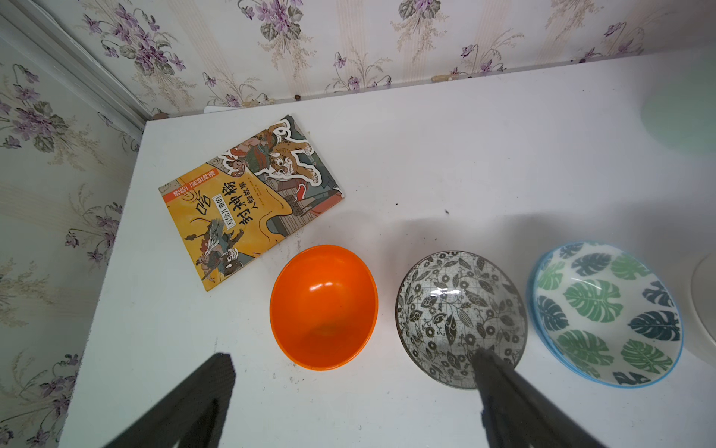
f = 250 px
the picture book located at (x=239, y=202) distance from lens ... 0.38 m
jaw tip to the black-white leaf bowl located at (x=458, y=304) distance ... 0.23 m
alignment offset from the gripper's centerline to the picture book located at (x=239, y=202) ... Left by 0.17 m, down by 0.06 m
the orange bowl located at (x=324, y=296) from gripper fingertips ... 0.21 m
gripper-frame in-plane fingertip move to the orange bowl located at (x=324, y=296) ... Left by 0.03 m, down by 0.12 m
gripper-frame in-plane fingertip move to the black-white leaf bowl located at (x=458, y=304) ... Right by 0.12 m, down by 0.12 m
